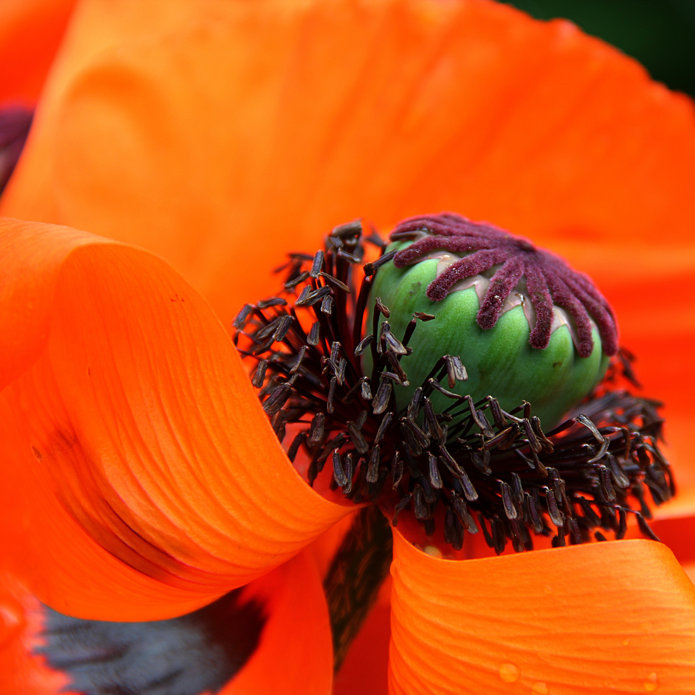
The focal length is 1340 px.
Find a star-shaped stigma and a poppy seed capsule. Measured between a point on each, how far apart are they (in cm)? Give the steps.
Star-shaped stigma: at (509, 275), depth ≈ 11.6 cm
Poppy seed capsule: at (495, 316), depth ≈ 11.3 cm
Offset in the image plane ≈ 0.4 cm
Depth offset = 11.6 - 11.3 = 0.3 cm
Straight-line distance = √(offset in the image plane² + depth offset²) = √(0.4² + 0.3²) = 0.5 cm
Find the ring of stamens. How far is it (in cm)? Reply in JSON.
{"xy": [430, 441], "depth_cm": 11.2}
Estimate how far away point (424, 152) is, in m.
0.151
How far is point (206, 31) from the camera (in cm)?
14.4
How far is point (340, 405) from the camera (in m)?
0.117
